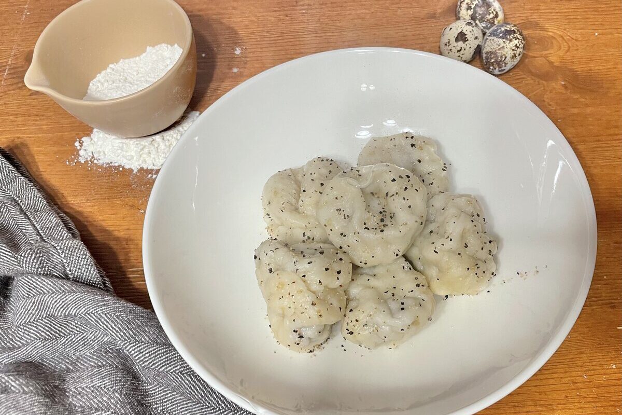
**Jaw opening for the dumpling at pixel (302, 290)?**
about 5.4 cm

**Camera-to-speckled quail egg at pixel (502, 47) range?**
about 40.8 cm

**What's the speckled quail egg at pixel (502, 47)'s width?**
about 2.6 cm

